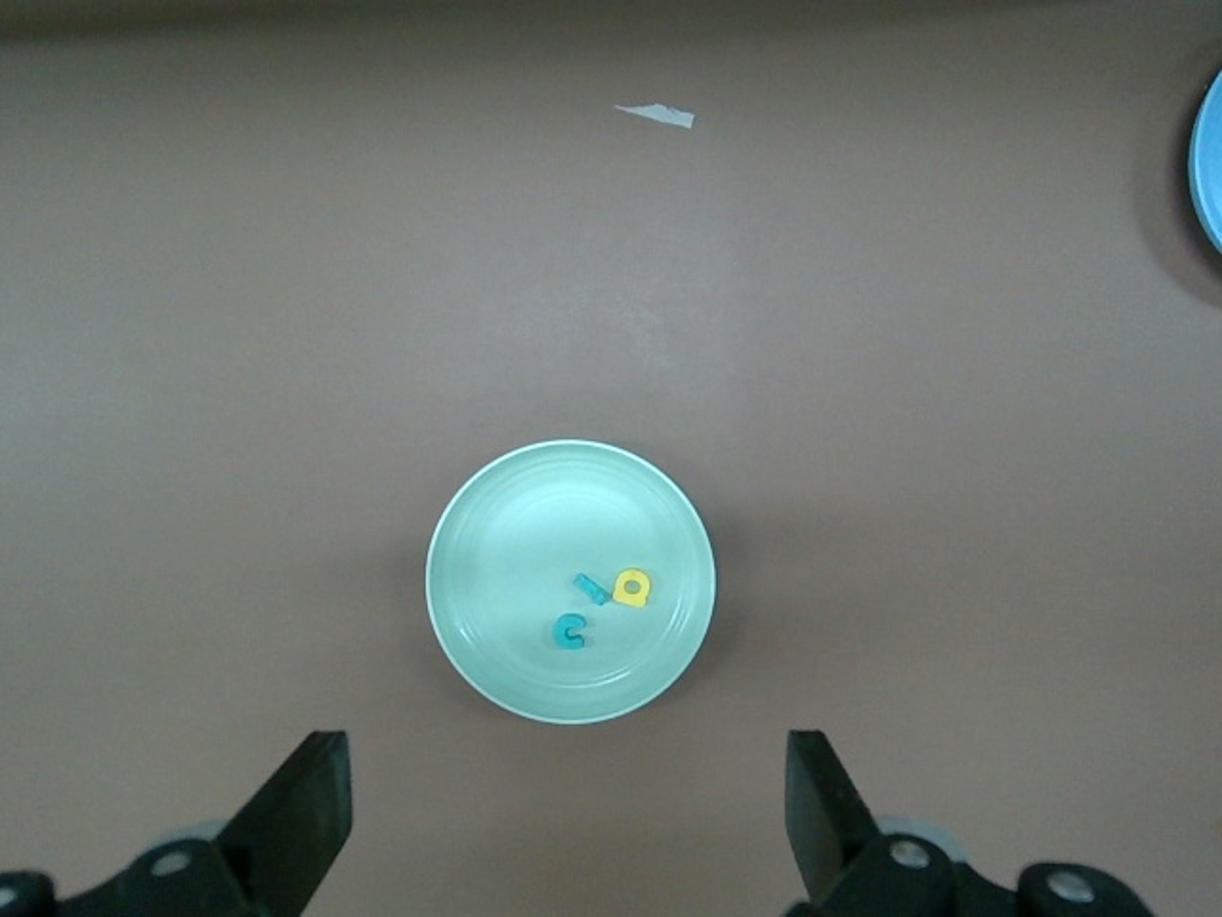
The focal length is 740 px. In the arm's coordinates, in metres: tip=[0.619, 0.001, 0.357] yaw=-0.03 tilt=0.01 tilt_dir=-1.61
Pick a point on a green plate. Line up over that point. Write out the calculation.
Green plate: pixel (558, 511)
Going straight down, the gripper lands at: (603, 502)
Offset right in the image ≈ -0.032 m
Offset up in the image ≈ -0.005 m
Image right, in the arm's axes = (cos(yaw), sin(yaw)) = (cos(-0.03), sin(-0.03)) = (1.000, -0.030)
Image up, in the arm's axes = (-sin(yaw), cos(yaw)) = (0.030, 1.000)
Move = offset right × image right + offset up × image up = -0.032 × (1.000, -0.030) + (-0.005) × (0.030, 1.000) = (-0.032, -0.004) m
New position = tip + move = (0.619, 0.001) + (-0.032, -0.004) = (0.587, -0.003) m
Distance to move = √((-0.032)² + (-0.004)²) = 0.032 m
Already lined up (within 0.02 m)? 0.032 ≥ 0.02, so no
